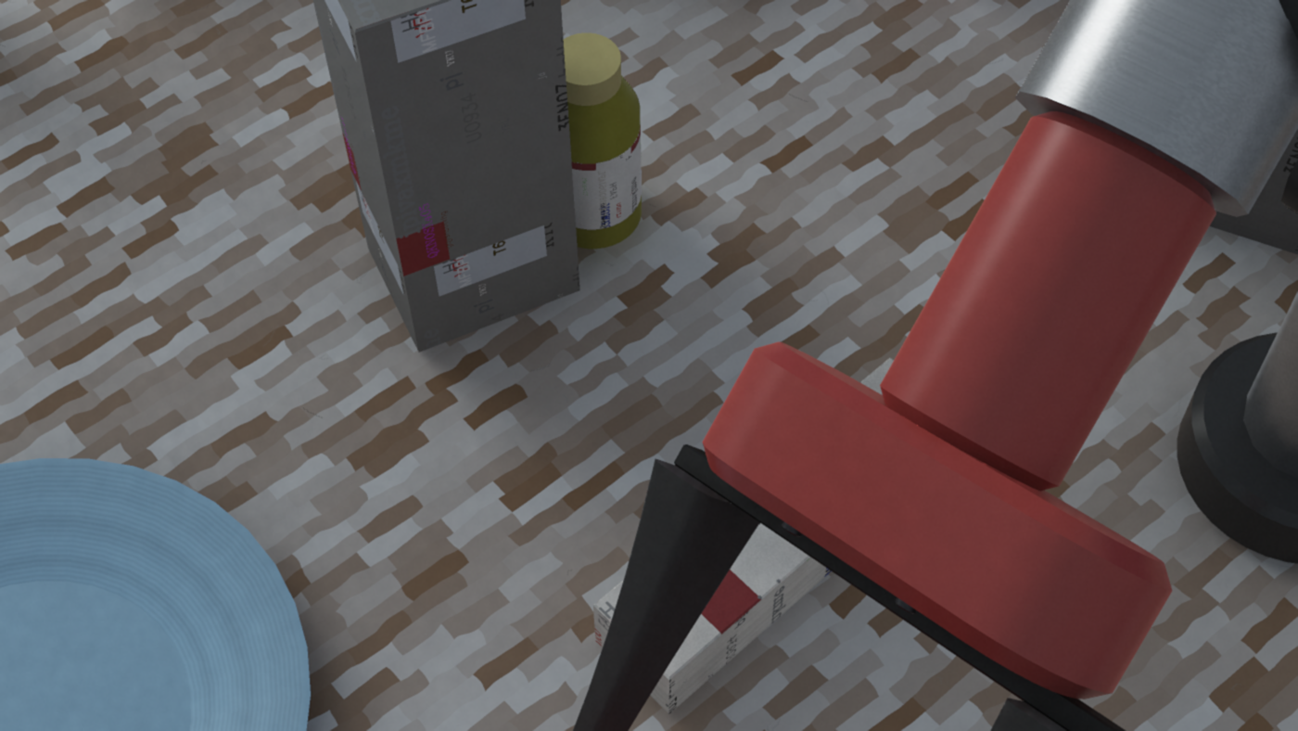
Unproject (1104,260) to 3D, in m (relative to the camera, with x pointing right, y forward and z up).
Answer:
(0.097, 0.394, 0.022)

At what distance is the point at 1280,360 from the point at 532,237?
0.312m

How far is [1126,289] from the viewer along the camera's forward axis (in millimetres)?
397

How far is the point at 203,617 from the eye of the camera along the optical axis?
2.469ft

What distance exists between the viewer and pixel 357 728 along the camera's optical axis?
73.5 cm

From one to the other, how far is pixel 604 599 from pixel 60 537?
9.16 inches

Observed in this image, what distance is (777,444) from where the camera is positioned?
41.9cm

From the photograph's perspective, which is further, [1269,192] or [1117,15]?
[1269,192]

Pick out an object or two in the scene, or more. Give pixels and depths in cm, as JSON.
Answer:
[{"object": "bottle", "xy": [603, 142], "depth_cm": 80.5}]

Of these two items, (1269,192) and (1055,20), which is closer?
(1269,192)

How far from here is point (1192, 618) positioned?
75.9 centimetres

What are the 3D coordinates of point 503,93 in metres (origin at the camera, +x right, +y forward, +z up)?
(-0.056, 0.723, 0.106)

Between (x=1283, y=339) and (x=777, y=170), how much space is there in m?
0.265

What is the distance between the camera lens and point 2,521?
77.3 centimetres

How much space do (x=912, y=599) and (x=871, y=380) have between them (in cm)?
39.3

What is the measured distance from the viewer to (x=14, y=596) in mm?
764

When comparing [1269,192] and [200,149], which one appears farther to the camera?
[200,149]

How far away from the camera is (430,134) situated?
0.723 meters
